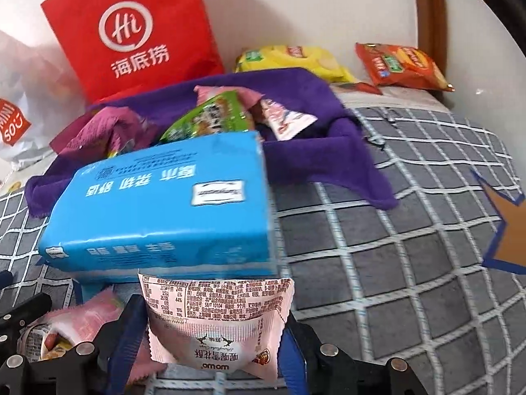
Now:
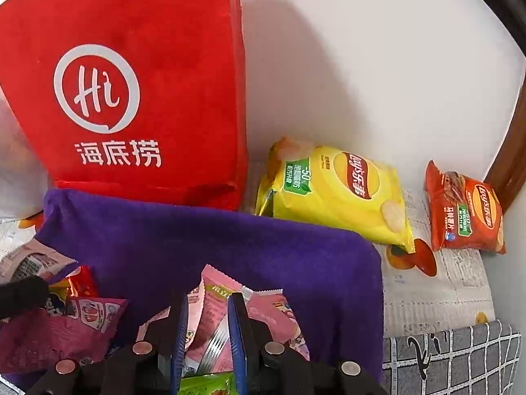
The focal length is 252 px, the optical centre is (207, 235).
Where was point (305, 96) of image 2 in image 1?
[248, 22]
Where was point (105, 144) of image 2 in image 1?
[132, 57]
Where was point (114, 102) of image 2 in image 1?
[137, 29]
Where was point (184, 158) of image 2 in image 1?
[182, 50]
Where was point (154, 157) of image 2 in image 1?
[164, 55]
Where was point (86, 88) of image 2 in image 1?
[120, 25]
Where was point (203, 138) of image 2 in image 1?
[190, 35]
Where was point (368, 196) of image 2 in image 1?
[304, 57]
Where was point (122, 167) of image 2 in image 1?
[144, 69]
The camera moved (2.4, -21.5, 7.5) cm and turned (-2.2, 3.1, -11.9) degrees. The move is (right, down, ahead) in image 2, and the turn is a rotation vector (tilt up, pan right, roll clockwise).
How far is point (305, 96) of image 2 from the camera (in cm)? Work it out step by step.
Same point in image 1: (248, 22)
Lens distortion: too large to triangulate
Estimated depth ≈ 24.4 cm
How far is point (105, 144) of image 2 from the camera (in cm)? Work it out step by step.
Same point in image 1: (132, 57)
Lens distortion: too large to triangulate
Estimated depth ≈ 20.5 cm
